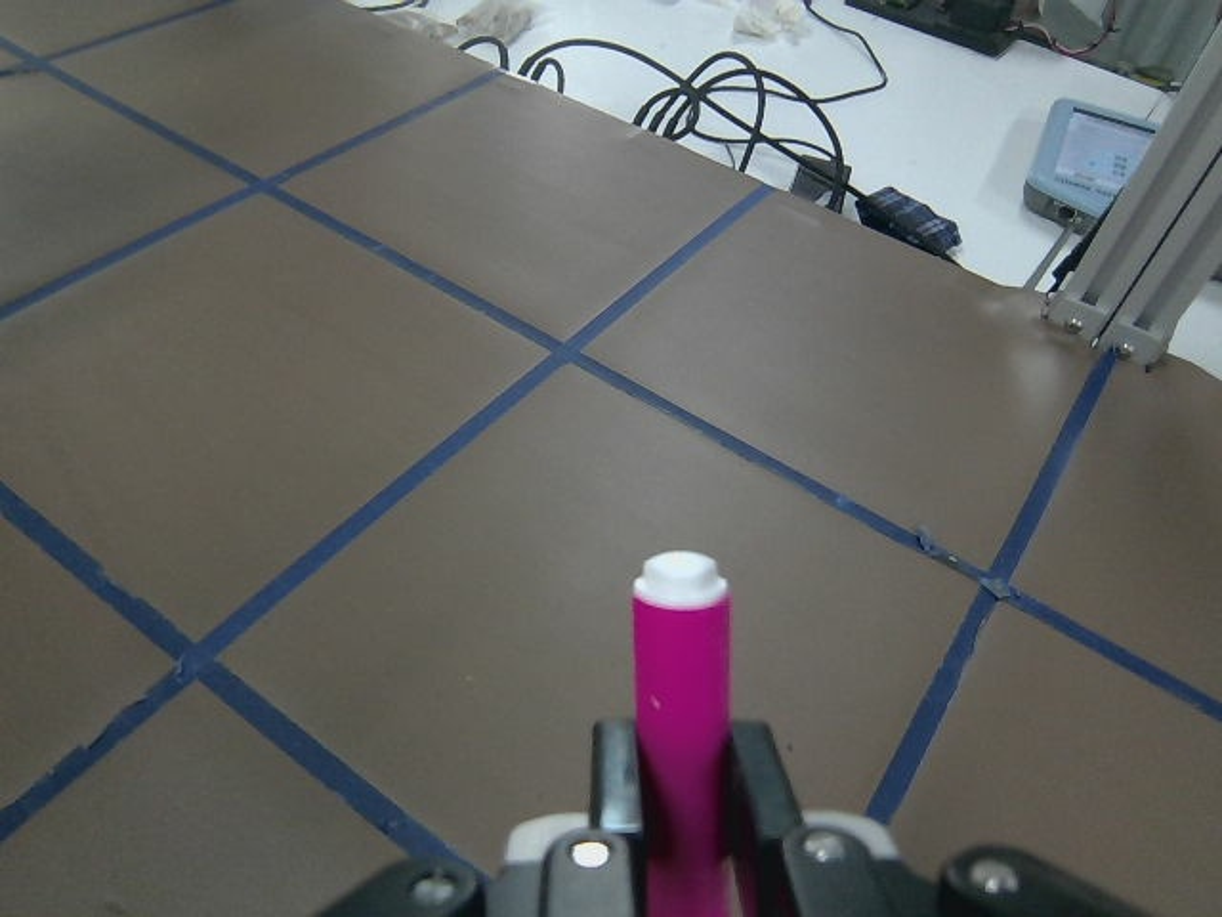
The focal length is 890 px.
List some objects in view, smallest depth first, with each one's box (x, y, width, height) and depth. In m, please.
- black power adapter: [790, 155, 62, 57], 0.727 m
- black cable: [517, 38, 327, 145], 0.806 m

